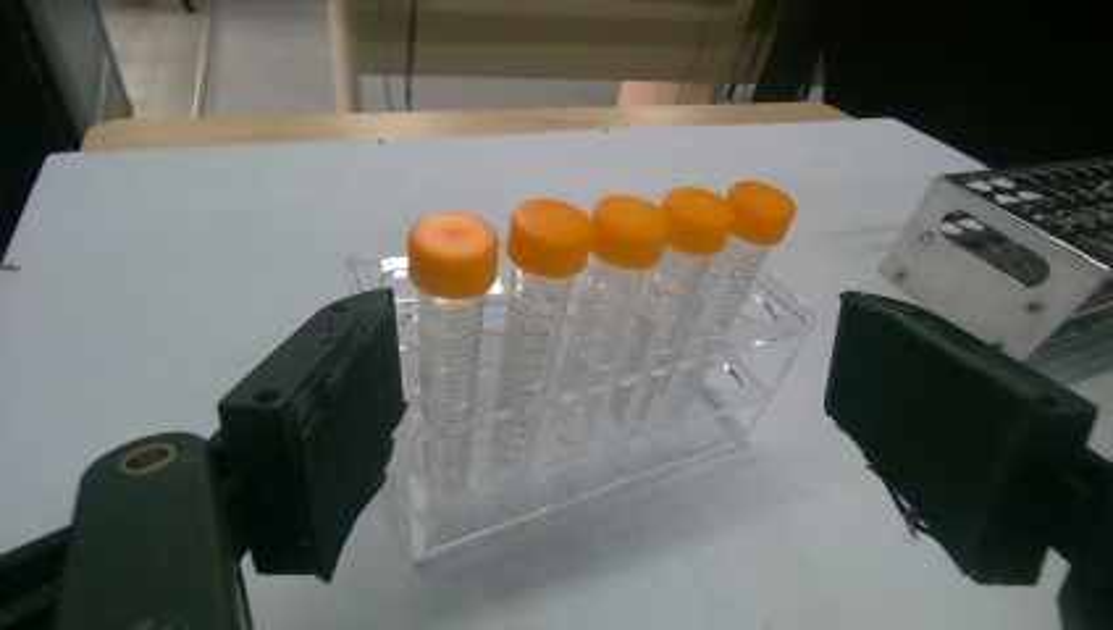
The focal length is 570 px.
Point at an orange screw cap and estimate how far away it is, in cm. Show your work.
Position in the image: (762, 203)
Opposite edges: (727, 198), (785, 227)
Span in the image = sqrt((785 - 727)^2 + (227 - 198)^2) = 65 px
Actual span ≈ 1.9 cm
Depth = focal length * actual span / span in the image = 570 * 1.9 / 65 = 16.7 cm
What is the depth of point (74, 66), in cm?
123.8
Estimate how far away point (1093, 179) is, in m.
0.379
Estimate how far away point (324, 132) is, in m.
0.472
